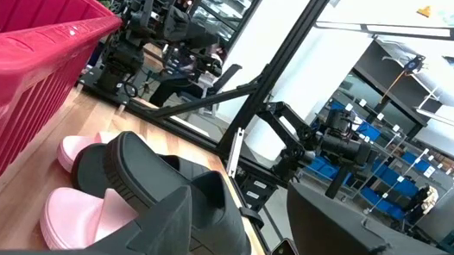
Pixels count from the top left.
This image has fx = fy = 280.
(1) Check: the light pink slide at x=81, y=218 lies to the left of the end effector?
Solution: yes
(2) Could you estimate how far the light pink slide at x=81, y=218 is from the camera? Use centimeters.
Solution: 29.8
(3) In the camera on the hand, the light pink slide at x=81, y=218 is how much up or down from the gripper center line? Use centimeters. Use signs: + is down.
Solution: 11.6
